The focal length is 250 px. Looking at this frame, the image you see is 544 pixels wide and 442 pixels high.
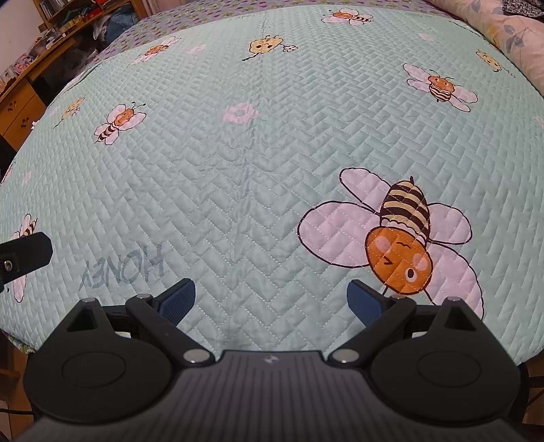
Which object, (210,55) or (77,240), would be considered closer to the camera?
(77,240)

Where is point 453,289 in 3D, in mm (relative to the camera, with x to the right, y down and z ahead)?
(161, 61, 179)

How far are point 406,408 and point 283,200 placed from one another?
0.22 metres

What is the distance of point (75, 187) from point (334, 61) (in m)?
0.49

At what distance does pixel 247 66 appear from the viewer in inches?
15.99

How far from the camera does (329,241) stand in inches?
8.62

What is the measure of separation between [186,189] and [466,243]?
30.4 cm

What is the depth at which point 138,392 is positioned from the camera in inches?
1.55

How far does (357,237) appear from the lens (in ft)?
0.71

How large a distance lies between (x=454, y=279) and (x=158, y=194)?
0.33m

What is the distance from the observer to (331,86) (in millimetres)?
336

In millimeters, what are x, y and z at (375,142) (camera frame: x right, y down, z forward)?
(119, -90, 267)

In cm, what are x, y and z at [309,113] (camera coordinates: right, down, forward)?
(4.8, -13.9, 30.8)

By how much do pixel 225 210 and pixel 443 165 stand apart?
0.812 ft

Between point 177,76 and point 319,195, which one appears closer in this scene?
point 319,195

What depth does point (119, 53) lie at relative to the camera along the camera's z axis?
0.69 metres

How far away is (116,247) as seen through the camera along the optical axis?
0.25 metres

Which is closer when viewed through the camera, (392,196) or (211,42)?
(392,196)

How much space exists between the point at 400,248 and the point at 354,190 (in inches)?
2.84

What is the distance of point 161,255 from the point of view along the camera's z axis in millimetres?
239

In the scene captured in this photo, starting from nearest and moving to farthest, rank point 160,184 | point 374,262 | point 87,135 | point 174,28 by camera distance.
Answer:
point 374,262
point 160,184
point 87,135
point 174,28

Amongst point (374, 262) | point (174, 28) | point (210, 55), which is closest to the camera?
point (374, 262)

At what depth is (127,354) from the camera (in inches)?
2.01
